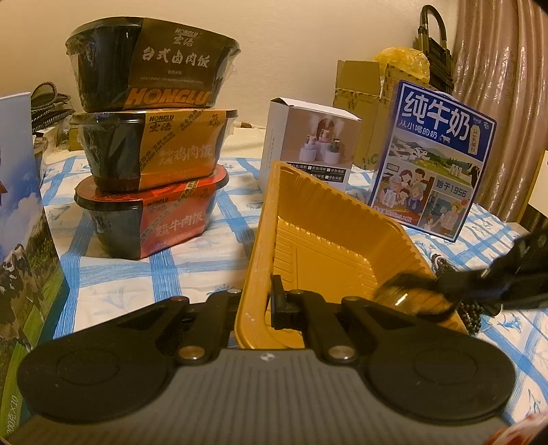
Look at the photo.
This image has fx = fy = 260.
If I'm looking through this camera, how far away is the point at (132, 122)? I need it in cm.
Approx. 19.6 cm.

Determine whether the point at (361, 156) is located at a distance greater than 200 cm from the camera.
No.

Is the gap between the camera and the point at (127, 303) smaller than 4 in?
No.

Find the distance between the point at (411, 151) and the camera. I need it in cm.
Approx. 42.5 cm.

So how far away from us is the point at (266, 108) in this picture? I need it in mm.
Approx. 1163 mm.

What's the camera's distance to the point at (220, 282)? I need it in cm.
Approx. 26.9 cm.

